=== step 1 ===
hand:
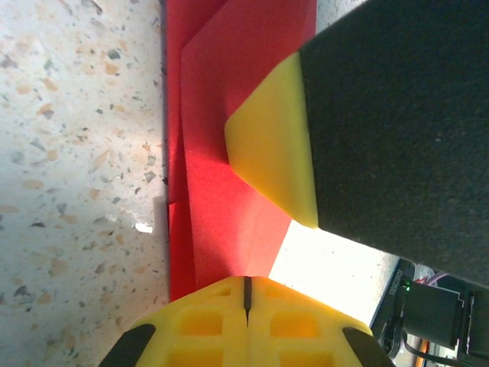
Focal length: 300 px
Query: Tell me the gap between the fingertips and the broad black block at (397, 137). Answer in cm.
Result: 6.4 cm
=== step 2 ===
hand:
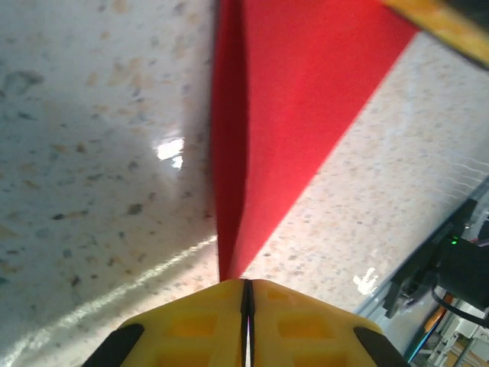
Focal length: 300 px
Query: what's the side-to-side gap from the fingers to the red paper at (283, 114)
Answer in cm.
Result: Right 0.9 cm
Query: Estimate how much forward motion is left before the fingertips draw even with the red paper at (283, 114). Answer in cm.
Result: 1.5 cm
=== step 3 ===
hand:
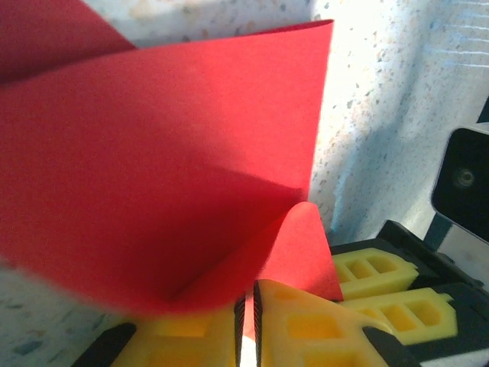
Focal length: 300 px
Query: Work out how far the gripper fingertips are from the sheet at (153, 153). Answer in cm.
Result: 5.7 cm
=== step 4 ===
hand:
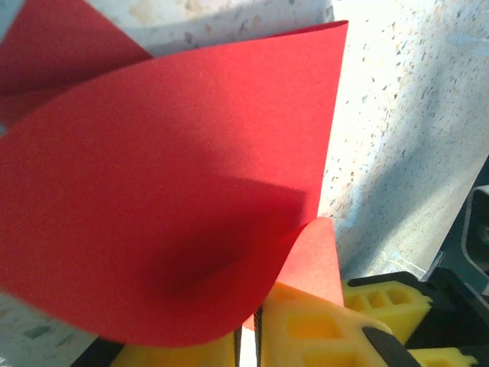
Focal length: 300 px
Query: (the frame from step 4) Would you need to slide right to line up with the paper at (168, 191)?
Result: No
